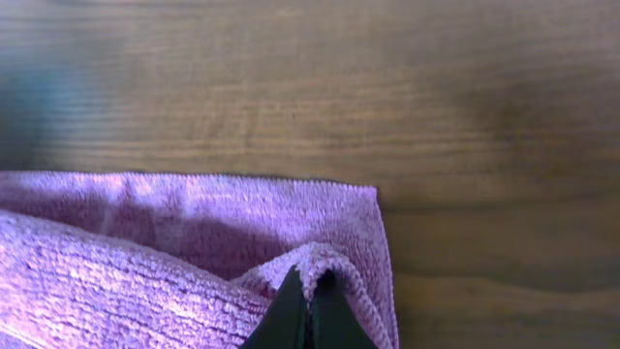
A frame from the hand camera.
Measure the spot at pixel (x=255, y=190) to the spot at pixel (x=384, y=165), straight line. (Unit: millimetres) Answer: 68
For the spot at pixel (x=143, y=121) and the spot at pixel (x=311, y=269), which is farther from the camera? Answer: spot at pixel (x=143, y=121)
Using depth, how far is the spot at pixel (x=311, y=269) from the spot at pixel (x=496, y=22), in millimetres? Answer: 184
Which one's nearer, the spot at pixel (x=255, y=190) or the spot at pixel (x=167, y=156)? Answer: spot at pixel (x=255, y=190)
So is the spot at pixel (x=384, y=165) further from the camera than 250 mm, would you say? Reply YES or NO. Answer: NO
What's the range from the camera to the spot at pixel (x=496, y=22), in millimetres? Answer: 181
